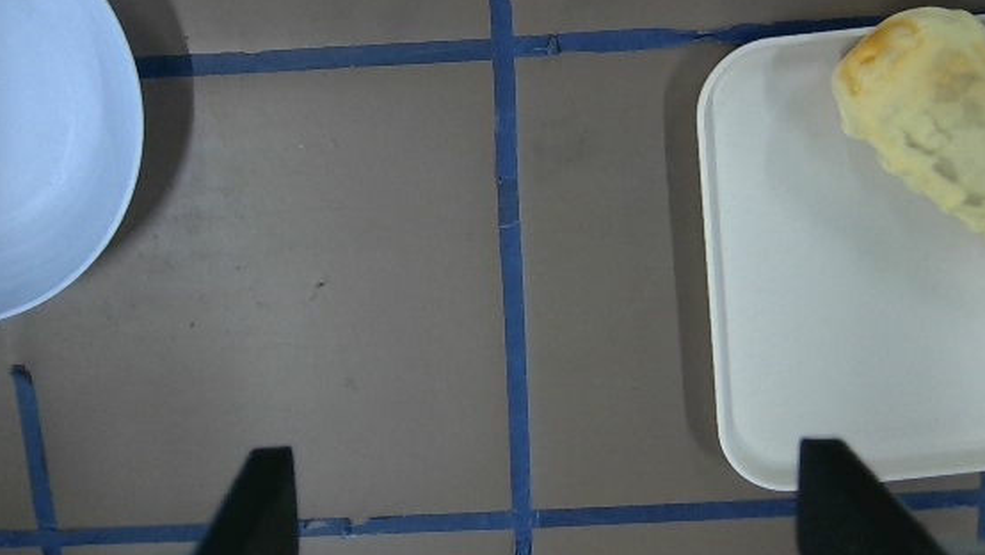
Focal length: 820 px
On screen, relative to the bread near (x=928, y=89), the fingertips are lower.
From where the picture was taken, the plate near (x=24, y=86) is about 388 mm away.
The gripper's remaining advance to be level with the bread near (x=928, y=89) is 184 mm.
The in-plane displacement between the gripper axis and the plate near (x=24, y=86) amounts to 229 mm left and 73 mm up.
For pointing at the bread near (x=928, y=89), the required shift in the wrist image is up.
